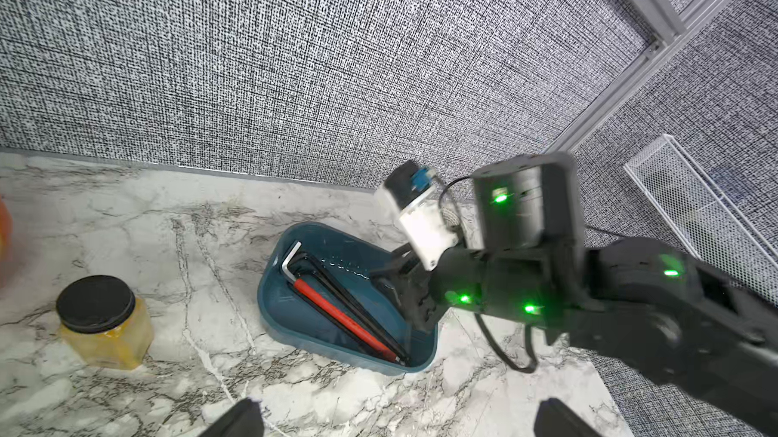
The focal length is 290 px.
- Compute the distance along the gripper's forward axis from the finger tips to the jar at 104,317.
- About 11.4 centimeters.
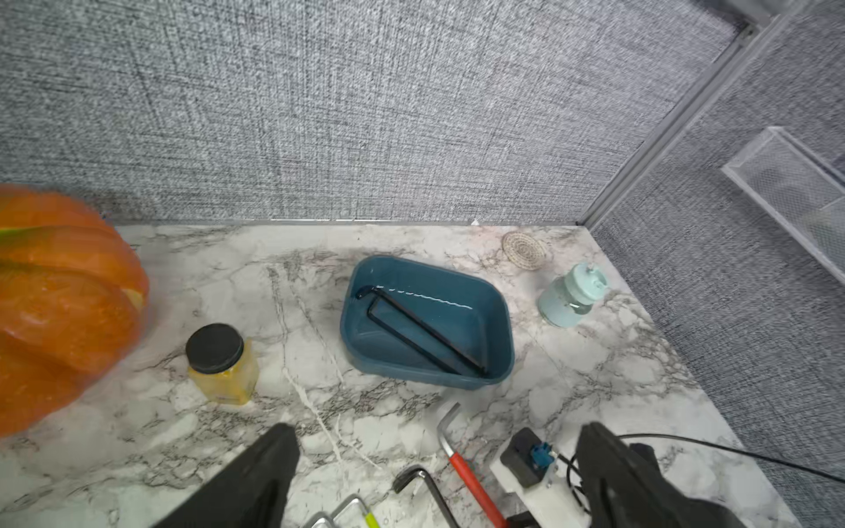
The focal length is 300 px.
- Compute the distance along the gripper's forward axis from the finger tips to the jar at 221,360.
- About 14.1 centimeters.
